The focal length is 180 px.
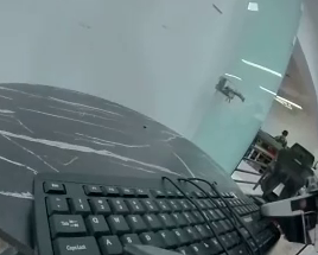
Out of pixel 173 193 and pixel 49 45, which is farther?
pixel 49 45

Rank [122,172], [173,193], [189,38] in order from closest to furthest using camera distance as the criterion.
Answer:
[173,193] < [122,172] < [189,38]

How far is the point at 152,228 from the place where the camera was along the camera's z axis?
12.7cm

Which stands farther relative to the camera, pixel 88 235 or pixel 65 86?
pixel 65 86

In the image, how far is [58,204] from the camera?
97mm

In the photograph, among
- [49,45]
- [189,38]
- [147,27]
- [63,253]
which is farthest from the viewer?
[189,38]

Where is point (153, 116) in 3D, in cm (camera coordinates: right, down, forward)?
(-2.8, -5.9, 104.6)

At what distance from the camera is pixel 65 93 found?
0.636 meters

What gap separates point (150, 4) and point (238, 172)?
2.627 metres

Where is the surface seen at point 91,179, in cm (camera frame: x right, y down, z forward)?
(-5.3, 4.3, 13.6)

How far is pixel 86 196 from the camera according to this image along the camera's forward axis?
117 millimetres

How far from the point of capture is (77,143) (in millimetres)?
292

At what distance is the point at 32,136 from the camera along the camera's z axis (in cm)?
23.3

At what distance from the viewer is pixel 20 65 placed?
1.858 feet

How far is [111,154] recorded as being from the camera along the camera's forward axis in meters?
0.312

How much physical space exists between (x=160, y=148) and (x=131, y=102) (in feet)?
1.638

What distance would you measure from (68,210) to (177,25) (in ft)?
3.352

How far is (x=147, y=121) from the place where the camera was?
764 millimetres

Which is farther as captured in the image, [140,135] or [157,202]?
[140,135]

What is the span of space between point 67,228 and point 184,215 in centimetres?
10.8

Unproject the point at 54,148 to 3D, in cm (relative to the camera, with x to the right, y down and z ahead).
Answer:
(-15.2, 2.8, 23.4)

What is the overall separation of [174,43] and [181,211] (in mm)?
945

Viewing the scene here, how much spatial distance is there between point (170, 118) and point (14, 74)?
2.772 feet
